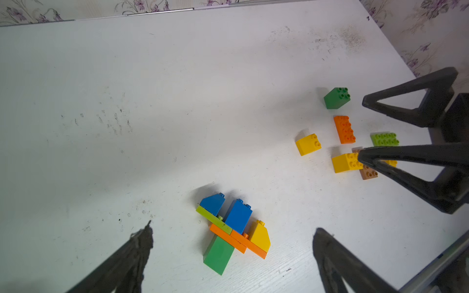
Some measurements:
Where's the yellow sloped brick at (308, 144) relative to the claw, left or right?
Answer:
Right for the yellow sloped brick at (308, 144).
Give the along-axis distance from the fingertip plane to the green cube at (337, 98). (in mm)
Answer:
Roughly 315mm ahead of the tips.
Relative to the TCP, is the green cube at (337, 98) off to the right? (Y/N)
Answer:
Y
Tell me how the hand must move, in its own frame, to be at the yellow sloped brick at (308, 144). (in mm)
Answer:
Move the gripper 158mm to the right, 64mm down and 238mm forward.
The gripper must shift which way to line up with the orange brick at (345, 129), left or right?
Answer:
I'd say right.
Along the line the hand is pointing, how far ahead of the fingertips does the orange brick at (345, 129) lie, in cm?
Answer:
About 28.9cm.
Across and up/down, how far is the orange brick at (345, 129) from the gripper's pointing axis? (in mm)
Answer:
To line the gripper up with the orange brick at (345, 129) in its own frame, it should move 262mm to the right and 54mm down.
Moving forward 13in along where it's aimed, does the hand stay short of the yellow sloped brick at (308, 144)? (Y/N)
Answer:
N
